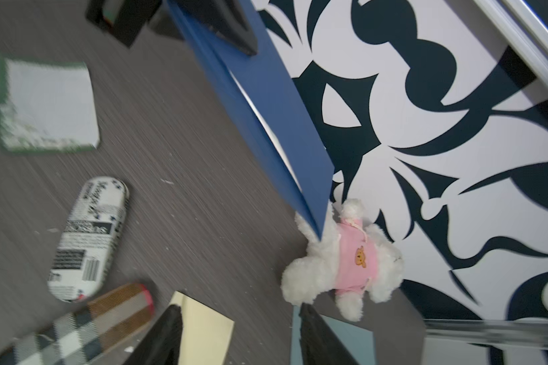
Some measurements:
Lining up with the paper seen at (47, 118) — what's the left/right and up/down move for the gripper? Tell me briefly.

Roughly 309mm left and 23mm up.

Compute the distance along the gripper's forward axis from the finger tips to the paper seen at (47, 118). Tell me briefly.

About 289mm, forward only.

